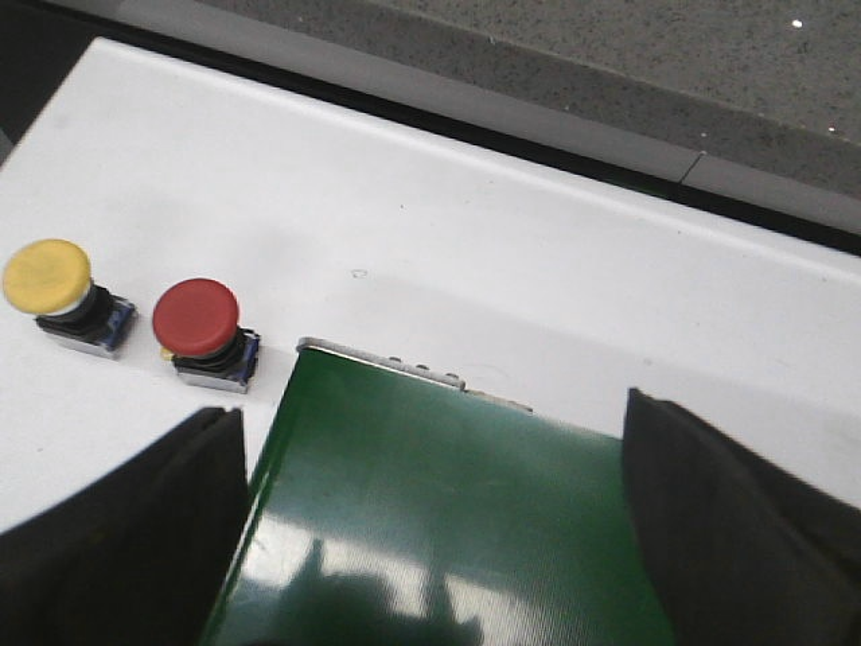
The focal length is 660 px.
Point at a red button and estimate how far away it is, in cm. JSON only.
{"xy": [195, 315], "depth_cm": 30.3}
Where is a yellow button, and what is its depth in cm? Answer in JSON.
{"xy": [46, 276], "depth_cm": 30.4}
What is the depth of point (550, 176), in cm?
44.5
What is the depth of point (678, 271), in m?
0.423
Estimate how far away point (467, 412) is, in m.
0.302
